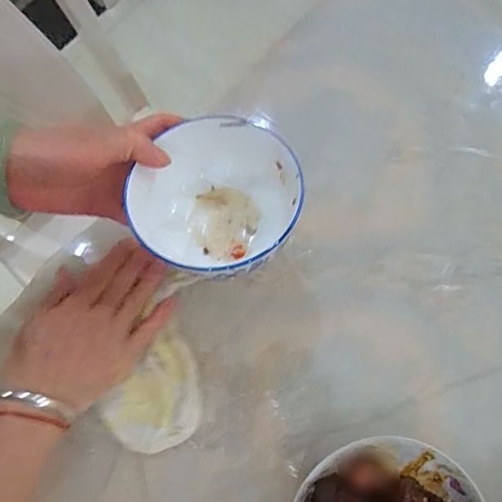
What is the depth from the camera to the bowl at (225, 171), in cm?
35.1
